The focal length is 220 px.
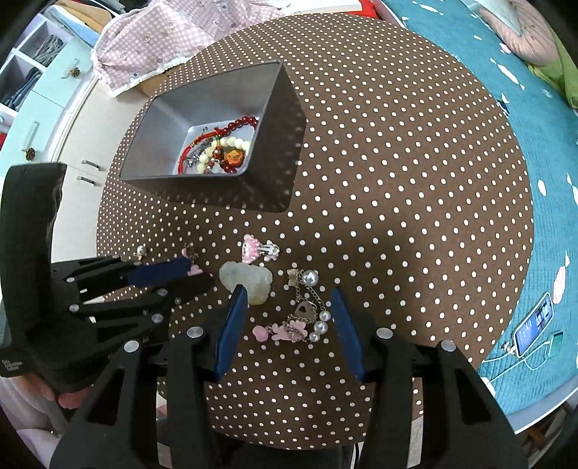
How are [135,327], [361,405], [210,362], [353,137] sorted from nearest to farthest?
[210,362], [135,327], [361,405], [353,137]

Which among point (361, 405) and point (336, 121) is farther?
point (336, 121)

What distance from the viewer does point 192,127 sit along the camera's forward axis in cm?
21.4

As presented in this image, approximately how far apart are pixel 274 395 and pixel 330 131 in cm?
21.7

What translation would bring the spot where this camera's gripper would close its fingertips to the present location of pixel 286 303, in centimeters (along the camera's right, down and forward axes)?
(-0.3, 1.2, 2.4)

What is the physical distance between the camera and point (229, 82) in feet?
0.47

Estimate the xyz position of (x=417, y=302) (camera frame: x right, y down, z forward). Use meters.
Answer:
(0.085, 0.044, 0.125)

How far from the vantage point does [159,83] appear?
0.71 meters

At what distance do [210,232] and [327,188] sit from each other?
0.10m

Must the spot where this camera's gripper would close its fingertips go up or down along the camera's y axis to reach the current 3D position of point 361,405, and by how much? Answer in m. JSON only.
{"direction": "down", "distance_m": 0.088}

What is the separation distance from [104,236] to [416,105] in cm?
41.9

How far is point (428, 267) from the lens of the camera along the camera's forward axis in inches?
5.00

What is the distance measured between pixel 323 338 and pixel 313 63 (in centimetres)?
26.1

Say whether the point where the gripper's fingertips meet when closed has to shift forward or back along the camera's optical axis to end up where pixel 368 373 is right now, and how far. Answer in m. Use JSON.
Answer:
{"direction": "back", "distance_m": 0.072}

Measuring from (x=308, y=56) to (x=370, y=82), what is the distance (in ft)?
0.28

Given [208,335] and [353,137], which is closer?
[208,335]

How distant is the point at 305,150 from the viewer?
17.1 centimetres

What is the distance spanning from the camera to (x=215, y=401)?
154 millimetres

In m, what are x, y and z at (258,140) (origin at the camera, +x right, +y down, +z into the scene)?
(-0.016, -0.050, 0.108)

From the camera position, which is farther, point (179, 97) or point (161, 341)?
point (179, 97)

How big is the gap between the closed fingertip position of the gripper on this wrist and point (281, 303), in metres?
0.03

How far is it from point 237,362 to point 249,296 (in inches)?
2.46

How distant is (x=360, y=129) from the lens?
160 millimetres

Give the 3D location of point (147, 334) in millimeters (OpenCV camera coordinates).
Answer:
(-69, 48, 85)

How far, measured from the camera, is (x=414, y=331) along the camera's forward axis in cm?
12.2

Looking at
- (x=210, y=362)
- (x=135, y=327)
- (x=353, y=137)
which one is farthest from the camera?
(x=353, y=137)

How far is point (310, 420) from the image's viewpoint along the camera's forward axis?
129 millimetres
